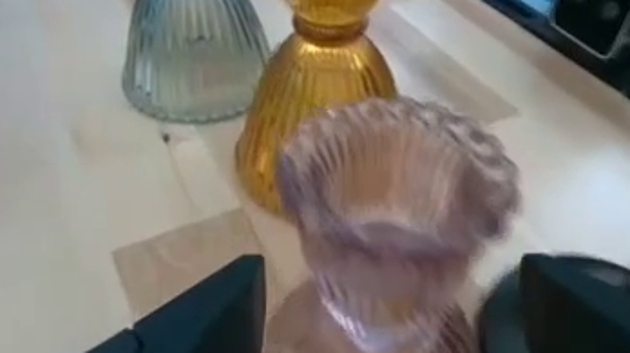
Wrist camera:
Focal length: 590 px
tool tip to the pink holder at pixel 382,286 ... 19 mm
